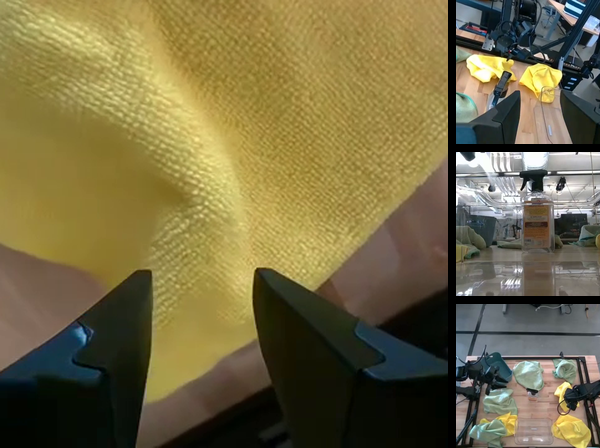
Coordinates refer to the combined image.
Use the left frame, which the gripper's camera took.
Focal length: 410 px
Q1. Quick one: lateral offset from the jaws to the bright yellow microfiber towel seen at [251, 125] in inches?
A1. 0.4 to the right

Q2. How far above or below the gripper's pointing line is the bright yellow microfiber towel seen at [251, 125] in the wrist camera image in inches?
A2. 1.7 up

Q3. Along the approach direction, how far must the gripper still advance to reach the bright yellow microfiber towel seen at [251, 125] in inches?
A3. 0.7

